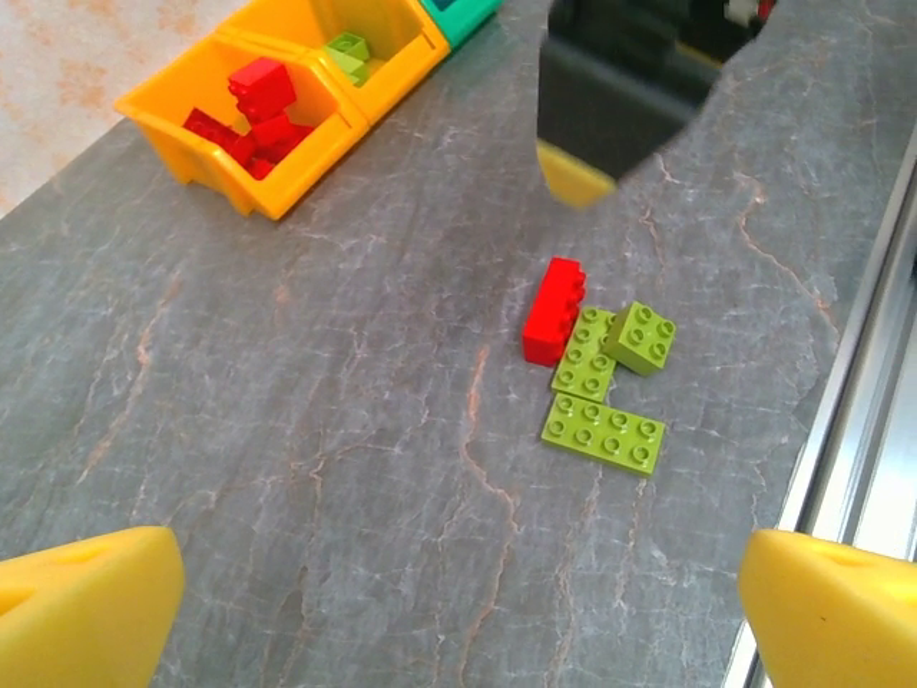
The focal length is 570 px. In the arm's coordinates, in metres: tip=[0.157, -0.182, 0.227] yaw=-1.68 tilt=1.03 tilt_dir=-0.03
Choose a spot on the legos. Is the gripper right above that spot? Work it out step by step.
Legos: at (553, 308)
Going straight down, the gripper lands at: (525, 653)
Gap right in the image ~ 0.032 m
Gap up in the image ~ 0.185 m
Image right, in the arm's axes = (cos(yaw), sin(yaw)) = (cos(-1.68), sin(-1.68)) = (-0.109, -0.994)
Image up, in the arm's axes = (-sin(yaw), cos(yaw)) = (0.994, -0.109)
Move = gap right * image right + gap up * image up = 0.032 * (-0.109, -0.994) + 0.185 * (0.994, -0.109) = (0.180, -0.052) m
Target = tip + move = (0.157, -0.182) + (0.180, -0.052) = (0.337, -0.234) m
Distance to move = sqrt(0.180**2 + (-0.052)**2) = 0.187 m
Lined up (within 0.02 m)? 0.187 >= 0.02, so no
